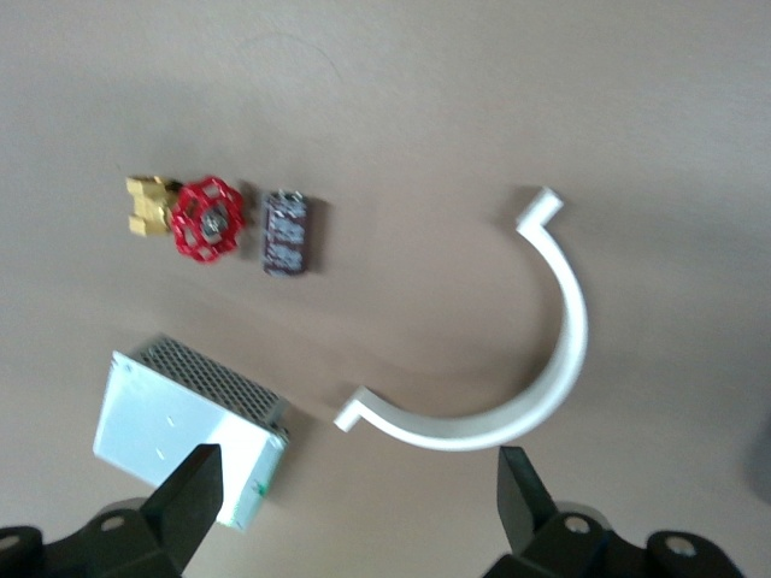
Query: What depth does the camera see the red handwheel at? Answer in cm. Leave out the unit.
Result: 26.3
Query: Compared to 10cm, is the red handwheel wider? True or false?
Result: False.
